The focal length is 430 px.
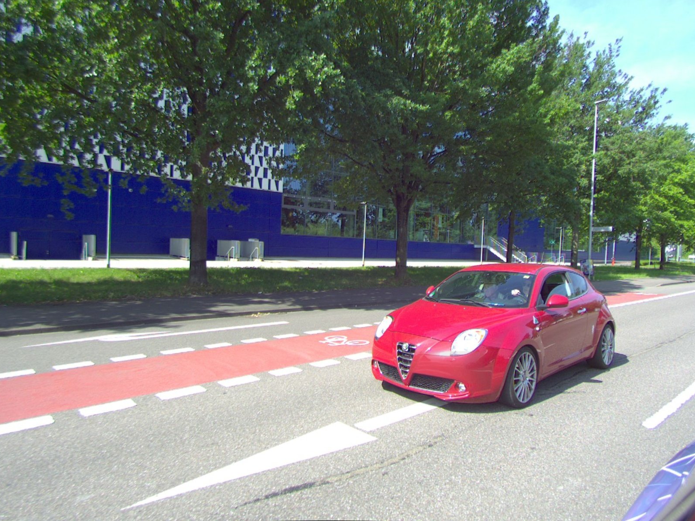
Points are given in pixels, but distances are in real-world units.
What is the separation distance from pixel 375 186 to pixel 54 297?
12.4 meters

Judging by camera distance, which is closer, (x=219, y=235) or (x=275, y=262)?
(x=275, y=262)

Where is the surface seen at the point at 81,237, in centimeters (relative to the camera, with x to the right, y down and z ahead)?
(-1484, -124, 2346)

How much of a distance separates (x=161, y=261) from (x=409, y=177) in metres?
14.0

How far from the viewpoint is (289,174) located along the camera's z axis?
20267 millimetres

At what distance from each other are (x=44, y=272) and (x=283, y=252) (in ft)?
59.9

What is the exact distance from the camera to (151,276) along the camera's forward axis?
16.4 metres

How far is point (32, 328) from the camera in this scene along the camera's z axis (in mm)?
7811

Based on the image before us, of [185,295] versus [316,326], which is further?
[185,295]

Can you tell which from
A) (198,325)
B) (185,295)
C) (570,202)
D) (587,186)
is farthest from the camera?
(587,186)

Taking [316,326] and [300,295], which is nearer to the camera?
[316,326]

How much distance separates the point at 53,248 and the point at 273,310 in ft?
59.1

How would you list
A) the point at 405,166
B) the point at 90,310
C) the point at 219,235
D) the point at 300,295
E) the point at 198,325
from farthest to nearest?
the point at 219,235, the point at 405,166, the point at 300,295, the point at 90,310, the point at 198,325

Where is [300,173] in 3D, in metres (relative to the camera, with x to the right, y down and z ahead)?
(-2.42, -4.31, 21.89)

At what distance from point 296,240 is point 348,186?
1073 cm

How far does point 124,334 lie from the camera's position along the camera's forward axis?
25.5 ft

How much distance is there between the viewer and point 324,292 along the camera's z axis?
1549cm

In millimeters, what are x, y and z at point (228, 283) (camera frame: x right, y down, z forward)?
(-4455, 826, 15916)

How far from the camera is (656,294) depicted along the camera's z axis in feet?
63.3

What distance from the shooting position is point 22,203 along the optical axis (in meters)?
21.6

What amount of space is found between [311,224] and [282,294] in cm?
3576

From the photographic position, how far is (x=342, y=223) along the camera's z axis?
2149 inches

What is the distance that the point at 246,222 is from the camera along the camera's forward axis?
3030cm
